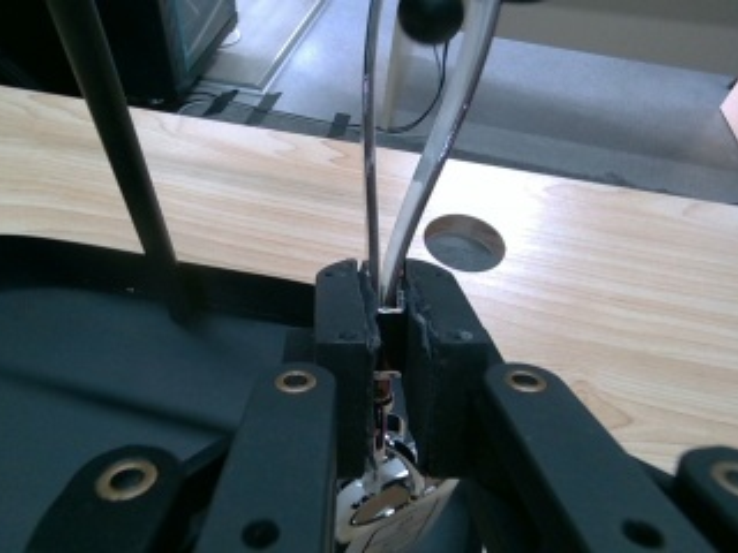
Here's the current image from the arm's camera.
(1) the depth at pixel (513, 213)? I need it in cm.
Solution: Approximately 33.4cm.
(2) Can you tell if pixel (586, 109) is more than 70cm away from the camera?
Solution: yes
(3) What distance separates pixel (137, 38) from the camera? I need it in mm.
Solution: Roughly 1245mm.
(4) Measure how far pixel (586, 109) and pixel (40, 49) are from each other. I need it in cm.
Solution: approx 169.6cm
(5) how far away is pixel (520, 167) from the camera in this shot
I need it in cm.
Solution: Roughly 150.6cm.
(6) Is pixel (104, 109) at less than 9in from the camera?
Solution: yes
